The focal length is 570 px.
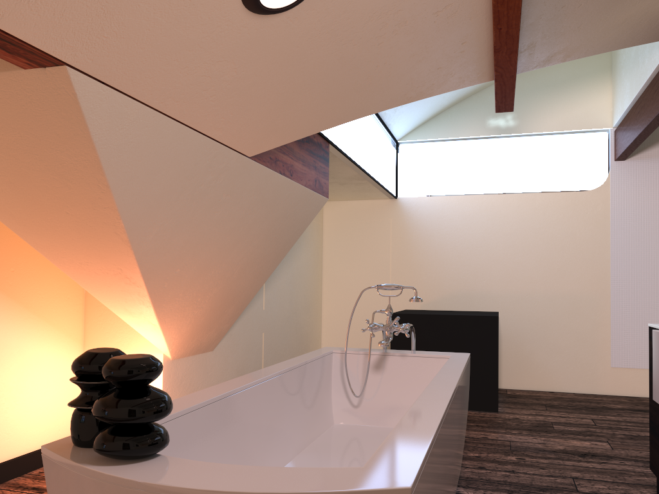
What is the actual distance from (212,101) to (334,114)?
72cm

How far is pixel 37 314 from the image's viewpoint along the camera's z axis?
307cm

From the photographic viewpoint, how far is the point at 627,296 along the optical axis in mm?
5292

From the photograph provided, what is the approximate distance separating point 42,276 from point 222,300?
977 millimetres

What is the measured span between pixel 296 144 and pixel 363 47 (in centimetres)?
103

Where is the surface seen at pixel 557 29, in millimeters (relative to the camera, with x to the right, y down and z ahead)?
(1065, -1120, 2662)

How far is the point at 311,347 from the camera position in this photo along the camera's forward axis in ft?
19.1

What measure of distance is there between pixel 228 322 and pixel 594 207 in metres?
3.73

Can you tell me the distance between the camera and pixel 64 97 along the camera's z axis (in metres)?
1.54

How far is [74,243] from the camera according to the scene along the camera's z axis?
2.25 metres

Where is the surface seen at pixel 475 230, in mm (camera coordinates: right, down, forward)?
(1459, -393, 5709)

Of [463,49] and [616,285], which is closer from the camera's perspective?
[463,49]

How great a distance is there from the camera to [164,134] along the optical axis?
1917 mm

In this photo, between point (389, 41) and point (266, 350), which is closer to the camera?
point (389, 41)

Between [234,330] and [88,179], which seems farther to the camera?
[234,330]

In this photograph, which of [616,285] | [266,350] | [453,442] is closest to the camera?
[453,442]

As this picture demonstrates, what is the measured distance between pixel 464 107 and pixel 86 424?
17.6ft

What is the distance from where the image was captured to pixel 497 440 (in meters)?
3.74

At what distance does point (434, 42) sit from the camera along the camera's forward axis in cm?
228

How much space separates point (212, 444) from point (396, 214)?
4459 mm

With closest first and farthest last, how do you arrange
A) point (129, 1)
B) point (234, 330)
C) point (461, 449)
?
point (129, 1) < point (461, 449) < point (234, 330)

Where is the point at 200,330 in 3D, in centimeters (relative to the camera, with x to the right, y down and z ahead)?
(-77, 36, 339)

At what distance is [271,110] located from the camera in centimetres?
219
